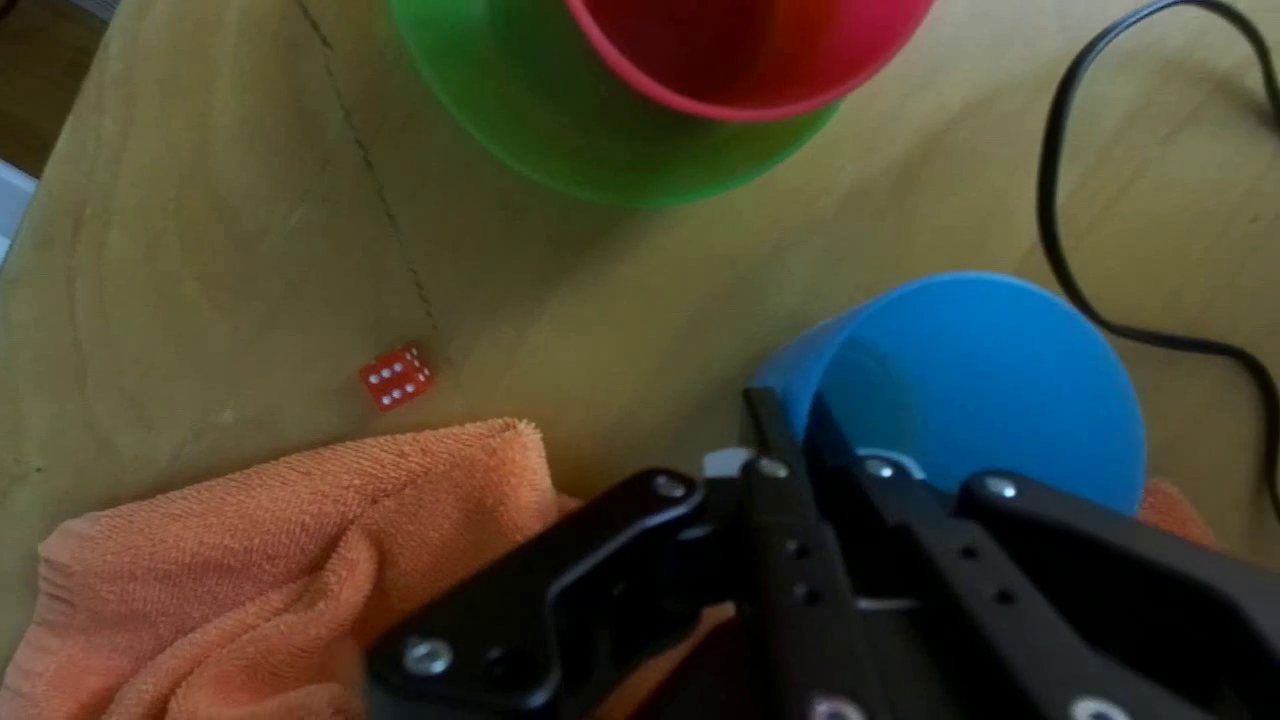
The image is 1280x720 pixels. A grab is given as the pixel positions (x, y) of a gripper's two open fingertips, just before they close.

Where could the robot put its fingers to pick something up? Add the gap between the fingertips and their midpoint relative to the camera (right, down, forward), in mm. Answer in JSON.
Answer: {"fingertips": [[349, 399], [455, 344]], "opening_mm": 38, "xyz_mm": [-76, 3, 230]}

